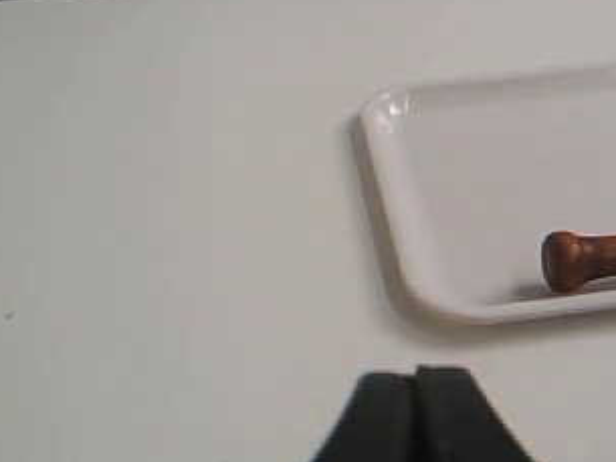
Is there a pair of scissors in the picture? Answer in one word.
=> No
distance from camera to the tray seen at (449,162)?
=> 46.8cm
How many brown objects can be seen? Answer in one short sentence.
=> There is one brown object.
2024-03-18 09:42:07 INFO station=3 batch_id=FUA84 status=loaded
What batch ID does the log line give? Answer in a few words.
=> FUA84
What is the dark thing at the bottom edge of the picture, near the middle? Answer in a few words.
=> The gripper's fingers
